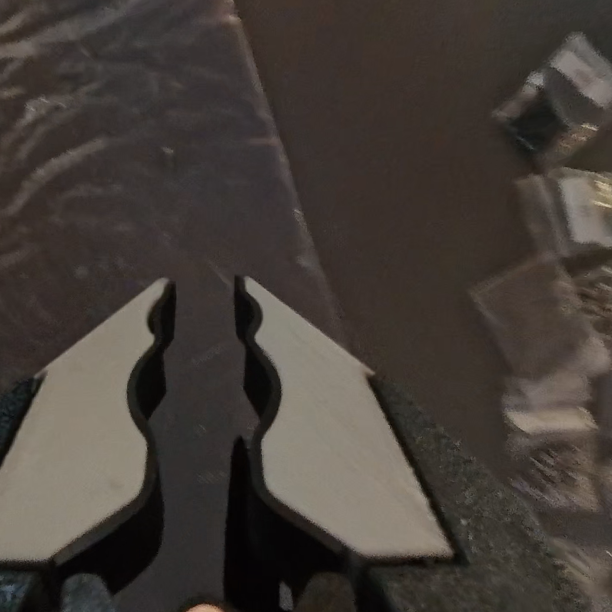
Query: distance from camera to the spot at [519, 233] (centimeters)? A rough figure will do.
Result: Looks like 24cm.
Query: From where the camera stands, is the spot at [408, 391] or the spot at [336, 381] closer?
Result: The spot at [336, 381], I think.
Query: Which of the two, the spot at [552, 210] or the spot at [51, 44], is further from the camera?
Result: My answer is the spot at [552, 210].
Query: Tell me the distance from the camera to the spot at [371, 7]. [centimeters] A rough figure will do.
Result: About 24cm.
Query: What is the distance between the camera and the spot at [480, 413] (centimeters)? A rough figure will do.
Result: I'd say 23cm.
